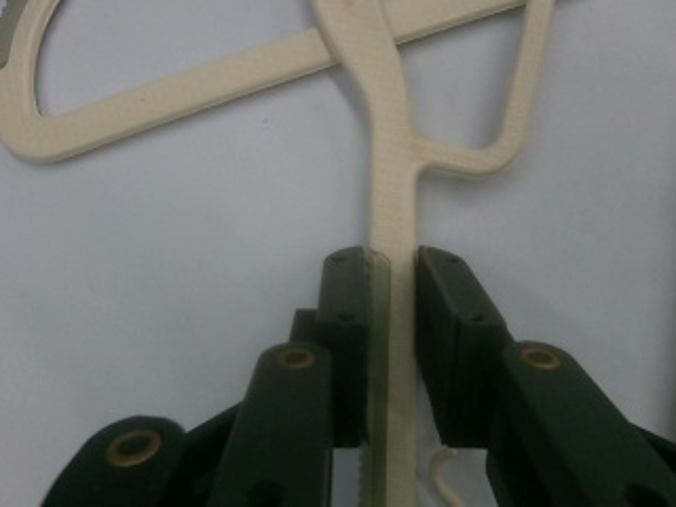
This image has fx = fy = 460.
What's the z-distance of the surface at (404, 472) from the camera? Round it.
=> 0.08 m
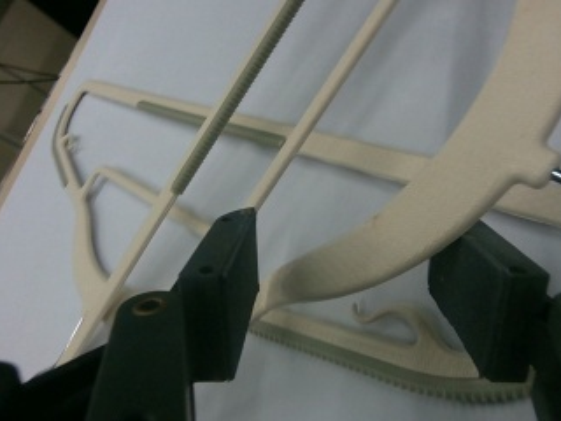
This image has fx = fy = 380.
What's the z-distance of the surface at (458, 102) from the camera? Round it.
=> 0.14 m
